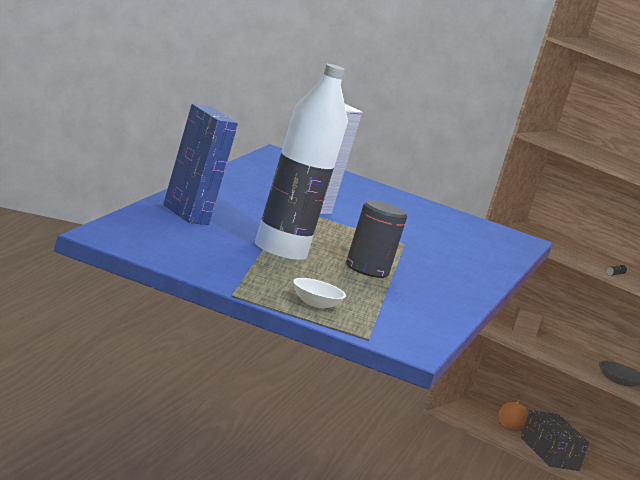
- Along the viewing direction, how far away is the box seen at [200, 164]?
A: 43 ft
B: 84 ft
C: 11 ft
D: 22 ft
- C
- Estimate the camera's range to pixel [480, 389].
A: 36 ft
B: 17 ft
- B
- i need the depth for pixel [382, 369]
A: 10 ft
B: 14 ft
- A
